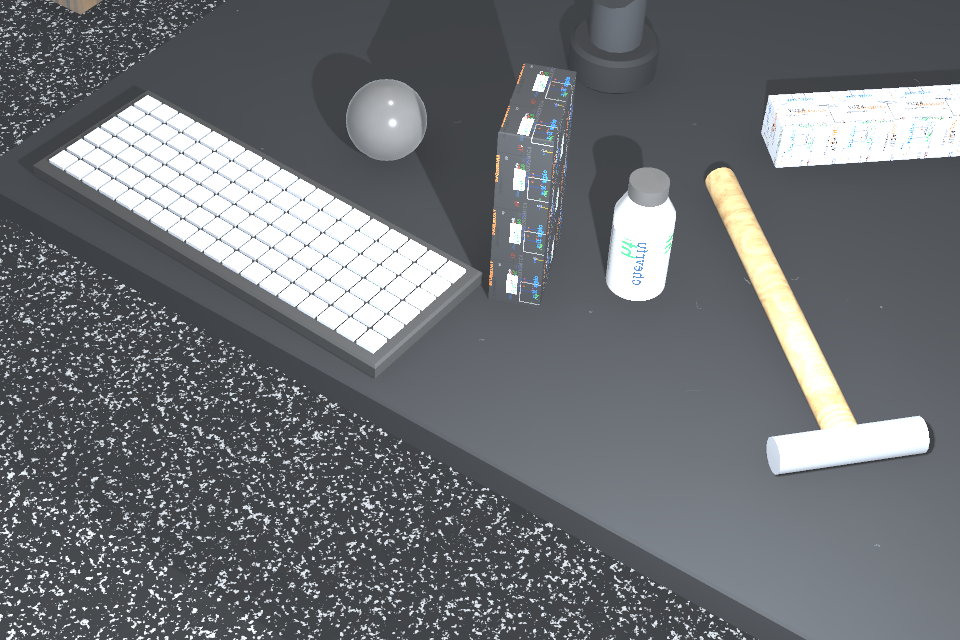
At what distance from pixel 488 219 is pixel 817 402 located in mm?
313

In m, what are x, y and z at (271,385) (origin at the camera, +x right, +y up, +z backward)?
(-0.280, -0.088, -2.238)

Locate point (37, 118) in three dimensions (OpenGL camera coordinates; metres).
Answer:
(-0.695, 0.317, -2.618)

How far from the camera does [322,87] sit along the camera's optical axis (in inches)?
57.24

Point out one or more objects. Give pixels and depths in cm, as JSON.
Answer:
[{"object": "hammer", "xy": [806, 358], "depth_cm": 121.0}, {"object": "ball", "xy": [386, 119], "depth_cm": 133.9}]

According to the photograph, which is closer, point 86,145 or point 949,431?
point 949,431

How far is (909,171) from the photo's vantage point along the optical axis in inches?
55.24

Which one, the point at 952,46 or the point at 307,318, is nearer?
the point at 307,318

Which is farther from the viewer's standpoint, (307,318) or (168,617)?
(168,617)

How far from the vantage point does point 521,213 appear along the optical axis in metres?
1.207

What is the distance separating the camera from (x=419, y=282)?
1.262 m

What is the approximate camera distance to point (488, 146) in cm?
140.5

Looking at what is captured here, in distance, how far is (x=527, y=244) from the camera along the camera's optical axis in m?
1.226

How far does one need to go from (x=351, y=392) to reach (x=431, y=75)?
0.378 metres

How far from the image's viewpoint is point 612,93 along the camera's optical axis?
1460 millimetres

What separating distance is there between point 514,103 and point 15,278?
136.7cm

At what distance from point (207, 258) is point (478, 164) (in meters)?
0.250

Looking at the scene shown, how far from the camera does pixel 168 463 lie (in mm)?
2136
